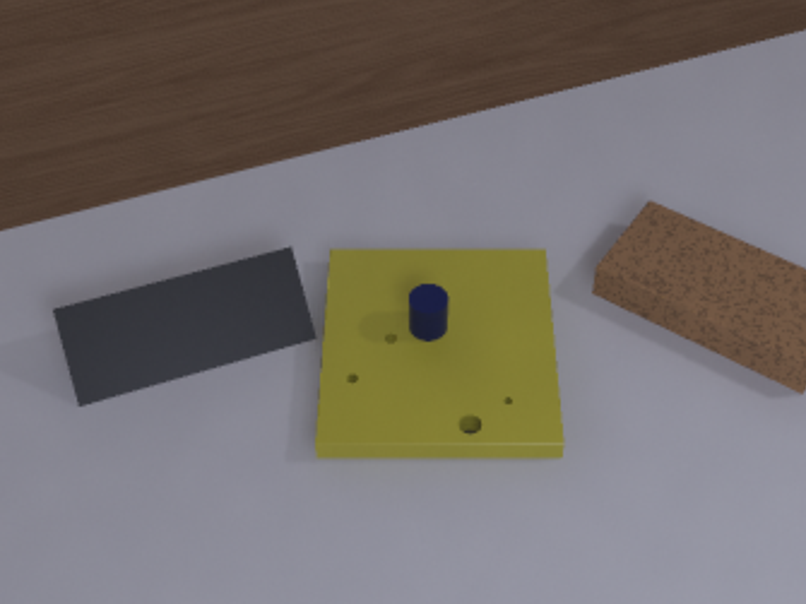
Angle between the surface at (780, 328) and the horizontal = 0 degrees
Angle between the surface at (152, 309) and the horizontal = 42 degrees
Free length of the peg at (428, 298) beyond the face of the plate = 24 millimeters
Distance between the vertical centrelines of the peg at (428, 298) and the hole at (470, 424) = 72 millimeters
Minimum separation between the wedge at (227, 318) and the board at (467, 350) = 5 millimeters
